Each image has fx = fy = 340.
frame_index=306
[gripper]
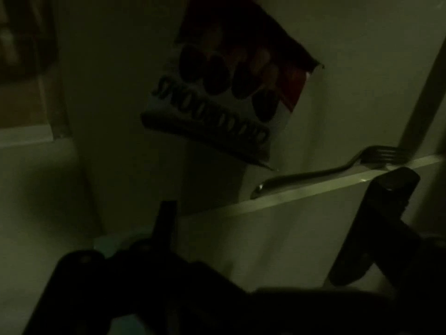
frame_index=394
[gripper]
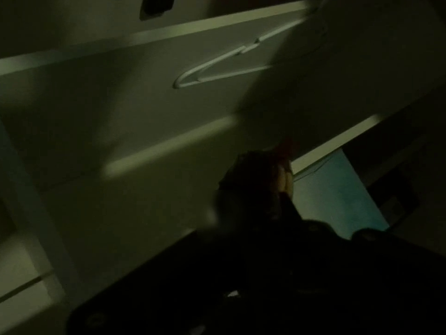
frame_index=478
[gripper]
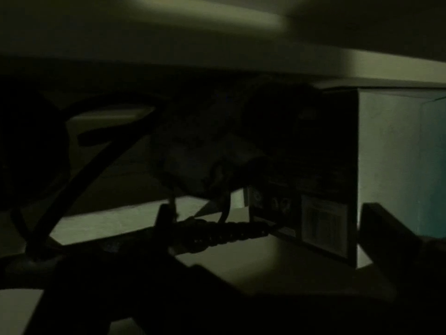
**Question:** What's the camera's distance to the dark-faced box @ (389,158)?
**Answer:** roughly 0.214 m

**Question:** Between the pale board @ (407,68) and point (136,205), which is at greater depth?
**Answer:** point (136,205)

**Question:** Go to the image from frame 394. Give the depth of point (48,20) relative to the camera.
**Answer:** roughly 0.495 m

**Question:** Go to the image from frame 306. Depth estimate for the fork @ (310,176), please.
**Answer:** roughly 0.337 m

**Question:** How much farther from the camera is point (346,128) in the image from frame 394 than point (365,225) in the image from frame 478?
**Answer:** 0.701 m

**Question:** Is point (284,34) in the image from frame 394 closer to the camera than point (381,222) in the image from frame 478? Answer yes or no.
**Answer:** no

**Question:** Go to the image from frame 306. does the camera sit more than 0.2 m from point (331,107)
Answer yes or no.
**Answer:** yes

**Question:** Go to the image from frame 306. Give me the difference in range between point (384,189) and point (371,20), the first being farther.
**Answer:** roughly 0.118 m

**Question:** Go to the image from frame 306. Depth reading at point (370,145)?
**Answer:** roughly 0.358 m

